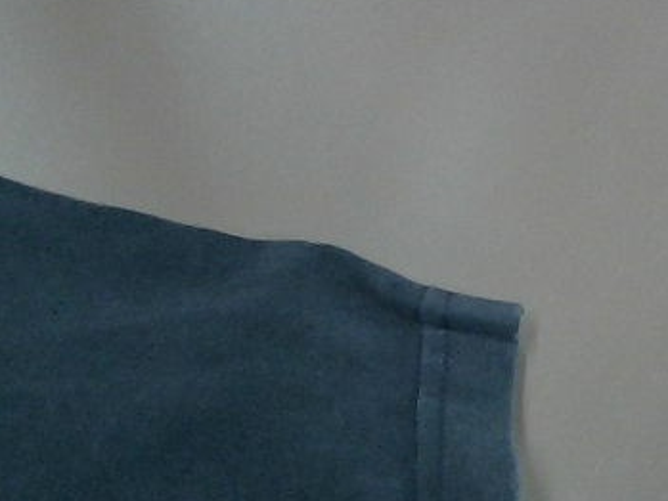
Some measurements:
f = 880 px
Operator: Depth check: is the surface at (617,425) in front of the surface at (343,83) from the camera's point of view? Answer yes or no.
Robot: yes
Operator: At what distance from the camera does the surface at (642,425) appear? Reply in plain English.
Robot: About 0.216 m from the camera.
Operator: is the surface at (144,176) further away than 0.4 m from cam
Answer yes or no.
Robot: no
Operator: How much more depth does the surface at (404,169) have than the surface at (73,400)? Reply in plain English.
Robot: It's 0.071 m farther away.
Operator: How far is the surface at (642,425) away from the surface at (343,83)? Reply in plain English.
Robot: Close to 0.132 m.
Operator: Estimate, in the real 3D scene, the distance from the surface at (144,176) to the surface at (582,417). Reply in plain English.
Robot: ~0.128 m
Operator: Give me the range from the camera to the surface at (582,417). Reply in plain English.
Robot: The camera is 0.214 m from the surface at (582,417).
